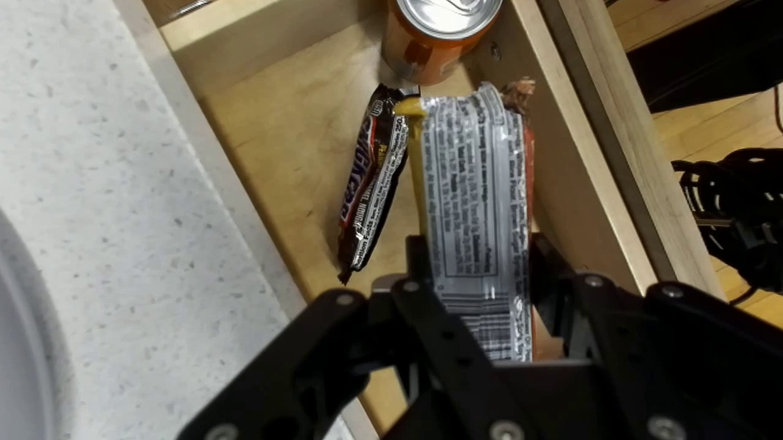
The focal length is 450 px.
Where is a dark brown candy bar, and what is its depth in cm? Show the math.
Position in the image: (373, 184)
Endpoints: (349, 178), (396, 189)
Size in pixels = √((396 − 349)² + (189 − 178)²) = 48 px
Physical size ≈ 3.2 cm
Depth = focal length × physical size / size in pixels = 450 × 3.2 / 48 = 30.0 cm
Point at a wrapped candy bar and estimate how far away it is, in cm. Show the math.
Position in the image: (471, 176)
Endpoints: (419, 220), (530, 220)
Size in pixels = 530 − 419 = 111 px
Physical size ≈ 3.8 cm
Depth = focal length × physical size / size in pixels = 450 × 3.8 / 111 = 15.4 cm
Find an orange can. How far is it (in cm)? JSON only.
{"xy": [427, 55], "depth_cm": 24.0}
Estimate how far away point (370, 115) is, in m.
0.285
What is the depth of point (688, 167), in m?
0.411
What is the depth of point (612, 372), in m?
0.084
